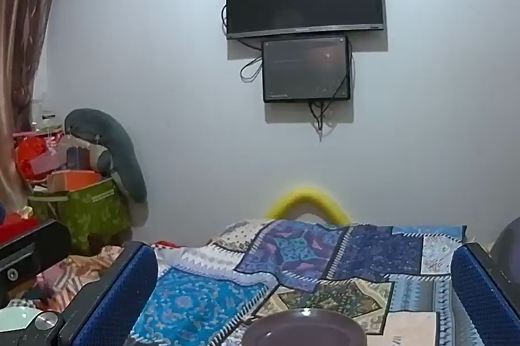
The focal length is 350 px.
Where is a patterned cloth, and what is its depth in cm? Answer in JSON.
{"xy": [292, 250], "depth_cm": 82.4}
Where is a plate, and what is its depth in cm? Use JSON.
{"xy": [305, 342], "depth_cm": 49.2}
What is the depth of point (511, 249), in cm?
135.5
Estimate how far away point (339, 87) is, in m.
1.492
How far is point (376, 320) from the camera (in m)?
0.556
